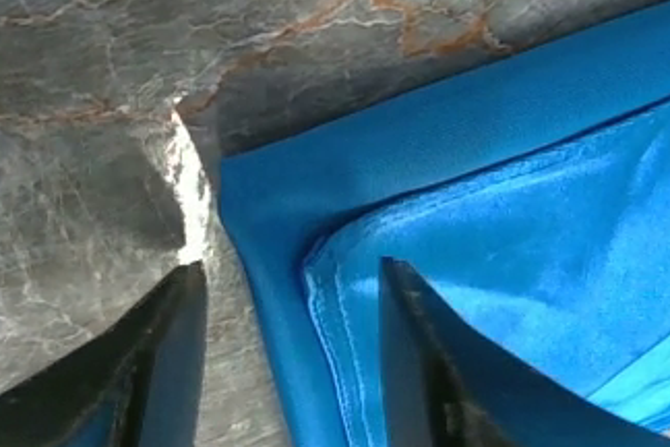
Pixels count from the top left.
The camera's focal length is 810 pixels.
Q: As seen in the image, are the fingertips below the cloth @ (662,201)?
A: yes
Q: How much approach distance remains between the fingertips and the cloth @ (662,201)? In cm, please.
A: 4.1cm
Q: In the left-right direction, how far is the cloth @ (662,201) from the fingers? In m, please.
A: right 0.091m
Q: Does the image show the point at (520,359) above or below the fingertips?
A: below
